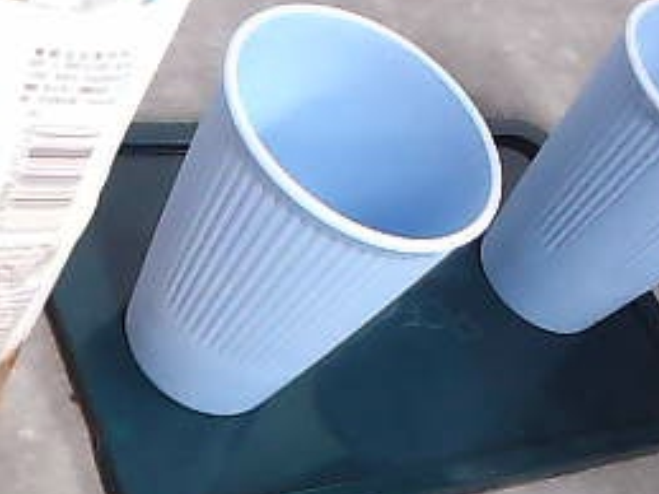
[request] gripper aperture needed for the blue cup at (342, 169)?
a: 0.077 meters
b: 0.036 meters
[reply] a
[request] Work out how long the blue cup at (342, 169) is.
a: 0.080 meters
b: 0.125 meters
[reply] b
